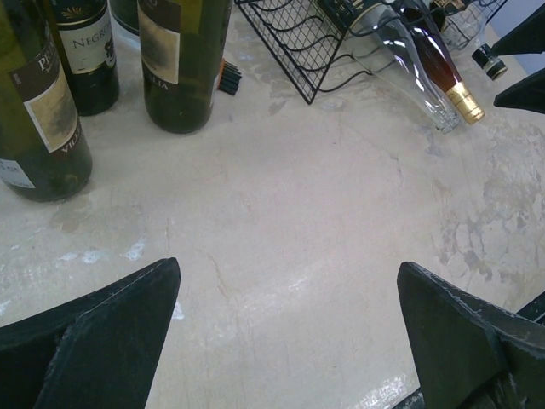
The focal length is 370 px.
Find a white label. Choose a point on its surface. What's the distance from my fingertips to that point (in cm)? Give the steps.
Where the fingertips would meet: pixel (288, 267), depth ≈ 14.8 cm
White label: pixel (87, 42), depth ≈ 31.0 cm
Ahead = object depth - fingertip depth = 31.0 - 14.8 = 16.2 cm
Right of the fingertips ≈ -18.0 cm
Down from the fingertips ≈ -16.4 cm
Straight-line distance = sqrt(ahead^2 + right^2 + down^2) = sqrt(16.2^2 + (-18.0)^2 + (-16.4)^2) = 29.2 cm
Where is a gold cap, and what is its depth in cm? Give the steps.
Position in the image: (462, 100)
Edges: (453, 87), (478, 120)
Span in the image = sqrt((478 - 453)^2 + (120 - 87)^2) = 41 px
Physical span ≈ 6.3 cm
Distance from the camera = focal length * physical span / span in the image = 370 * 6.3 / 41 = 56.9 cm
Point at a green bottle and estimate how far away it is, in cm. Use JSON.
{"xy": [182, 25], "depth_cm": 28.5}
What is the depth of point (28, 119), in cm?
24.0
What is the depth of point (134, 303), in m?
0.11
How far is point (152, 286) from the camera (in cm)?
12.1
